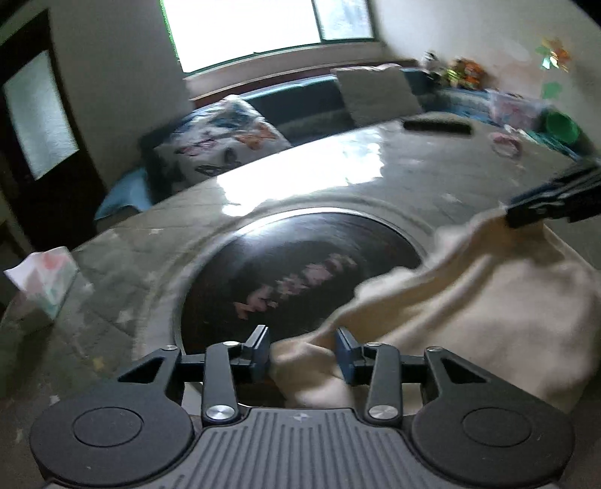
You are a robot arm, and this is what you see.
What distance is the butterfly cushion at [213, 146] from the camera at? Roughly 1.32 m.
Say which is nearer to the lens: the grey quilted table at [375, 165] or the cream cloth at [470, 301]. Going with the cream cloth.
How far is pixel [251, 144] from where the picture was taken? It's 1.38 m away.
